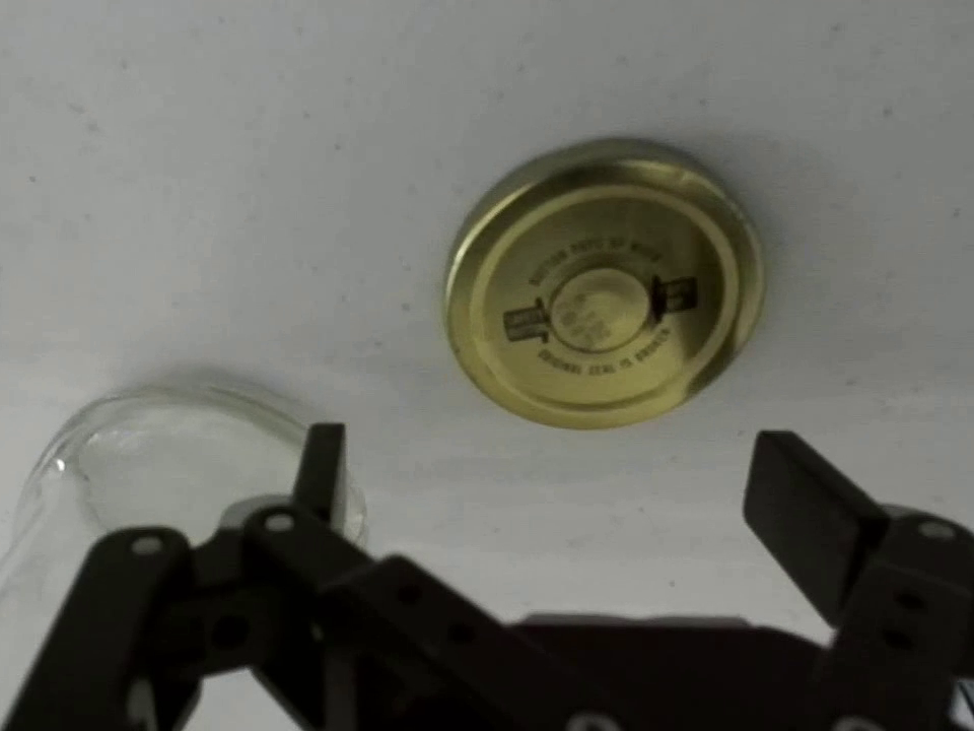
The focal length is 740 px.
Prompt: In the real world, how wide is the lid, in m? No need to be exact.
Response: approximately 0.07 metres

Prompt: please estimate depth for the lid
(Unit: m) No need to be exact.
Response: approximately 0.16 metres

